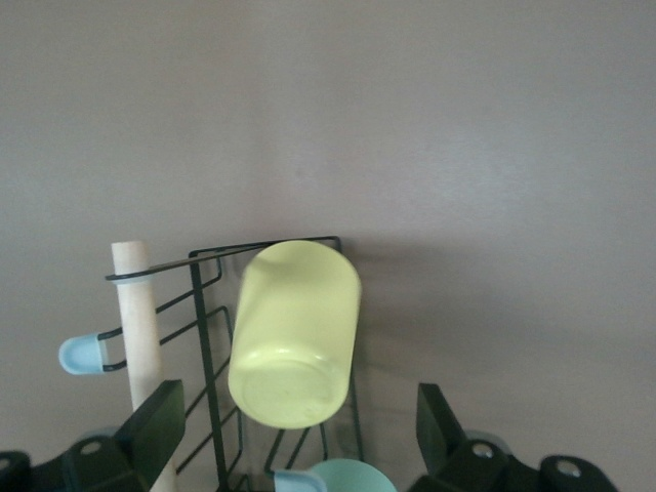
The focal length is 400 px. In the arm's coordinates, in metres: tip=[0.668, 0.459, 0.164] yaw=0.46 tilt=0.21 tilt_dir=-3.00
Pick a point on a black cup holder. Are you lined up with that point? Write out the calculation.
Black cup holder: at (204, 338)
Going straight down, the gripper lands at: (313, 377)
Offset right in the picture ≈ -0.133 m
Offset up in the picture ≈ -0.028 m, ignoring height (the point only appears above the landing spot because of the viewpoint)
Picture right, in the arm's axes = (cos(yaw), sin(yaw)) = (cos(0.46), sin(0.46)) = (0.896, 0.444)
Picture up, in the arm's axes = (-sin(yaw), cos(yaw)) = (-0.444, 0.896)
Move = offset right × picture right + offset up × picture up = -0.133 × (0.896, 0.444) + (-0.028) × (-0.444, 0.896) = (-0.107, -0.084) m
Target = tip + move = (0.668, 0.459) + (-0.107, -0.084) = (0.561, 0.375) m
Distance to move = √((-0.107)² + (-0.084)²) = 0.136 m
Lined up (within 0.02 m)? 0.136 ≥ 0.02, so no
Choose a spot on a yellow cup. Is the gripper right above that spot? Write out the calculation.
Yellow cup: at (295, 333)
Going straight down, the gripper lands at: (313, 377)
Offset right in the picture ≈ -0.009 m
Offset up in the picture ≈ 0.019 m
Picture right, in the arm's axes = (cos(yaw), sin(yaw)) = (cos(0.46), sin(0.46)) = (0.896, 0.444)
Picture up, in the arm's axes = (-sin(yaw), cos(yaw)) = (-0.444, 0.896)
Move = offset right × picture right + offset up × picture up = -0.009 × (0.896, 0.444) + 0.019 × (-0.444, 0.896) = (-0.017, 0.013) m
Target = tip + move = (0.668, 0.459) + (-0.017, 0.013) = (0.651, 0.472) m
Distance to move = √((-0.017)² + 0.013²) = 0.021 m
Lined up (within 0.02 m)? 0.021 ≥ 0.02, so no
